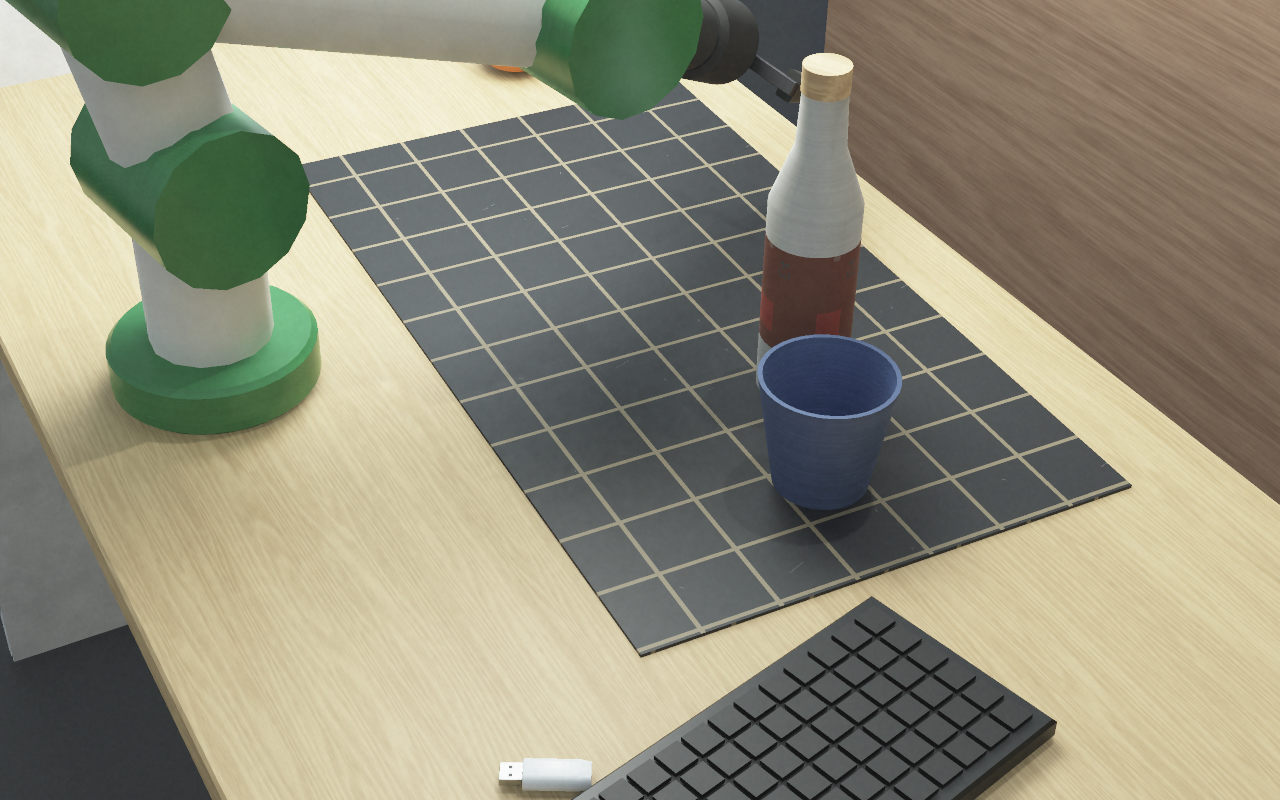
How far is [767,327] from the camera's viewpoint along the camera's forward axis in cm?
119.4

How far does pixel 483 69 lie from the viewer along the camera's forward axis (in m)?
1.599

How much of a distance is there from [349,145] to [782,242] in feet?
1.571

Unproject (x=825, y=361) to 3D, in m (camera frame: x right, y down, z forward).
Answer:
(0.114, -0.024, 1.147)

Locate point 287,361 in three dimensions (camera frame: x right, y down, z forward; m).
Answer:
(-0.225, -0.025, 1.189)

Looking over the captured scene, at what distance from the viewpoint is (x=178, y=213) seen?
1085 millimetres

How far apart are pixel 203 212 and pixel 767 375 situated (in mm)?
348

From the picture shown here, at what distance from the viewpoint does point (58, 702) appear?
72.54 inches

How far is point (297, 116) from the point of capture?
152.6 centimetres

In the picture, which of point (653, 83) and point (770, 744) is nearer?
point (770, 744)

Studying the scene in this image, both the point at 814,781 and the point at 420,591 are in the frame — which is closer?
the point at 814,781

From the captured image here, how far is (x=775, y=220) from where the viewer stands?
3.759ft

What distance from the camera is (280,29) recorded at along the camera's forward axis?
1.061 m

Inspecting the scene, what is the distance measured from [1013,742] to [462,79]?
839 mm

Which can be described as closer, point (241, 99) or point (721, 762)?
point (721, 762)

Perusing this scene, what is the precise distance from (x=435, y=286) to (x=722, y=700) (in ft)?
1.489

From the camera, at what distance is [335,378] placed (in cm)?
123.4
